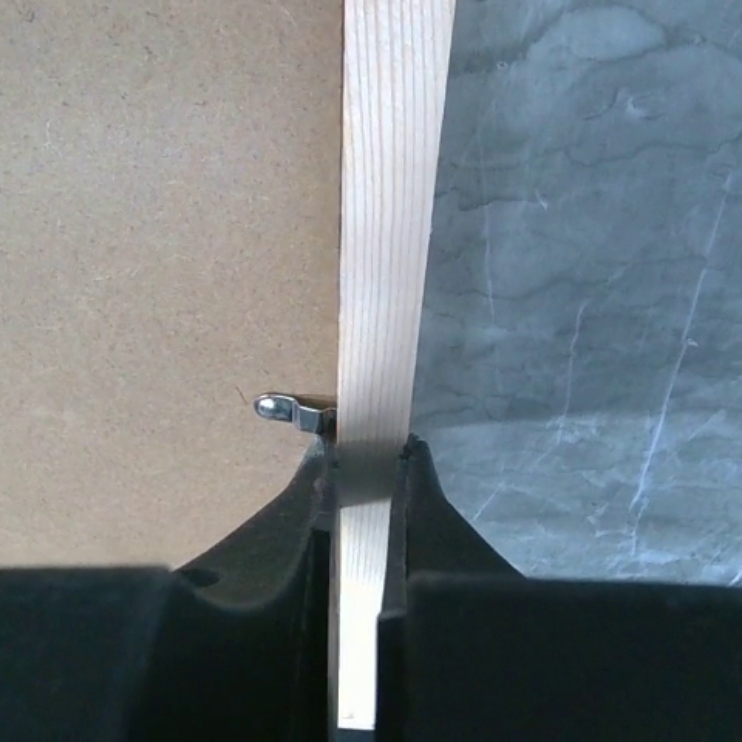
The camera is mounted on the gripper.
**Question:** How far does the hand need to go straight ahead to be even with the wood strip seen at (394, 30)? A rough figure will do.
**Answer:** 22 mm

**Question:** Is the small metal clip leftward or rightward of the gripper?
**Answer:** left

**Question:** How far away from the viewer does the small metal clip sit? A rough figure will do.
**Answer:** 158 mm

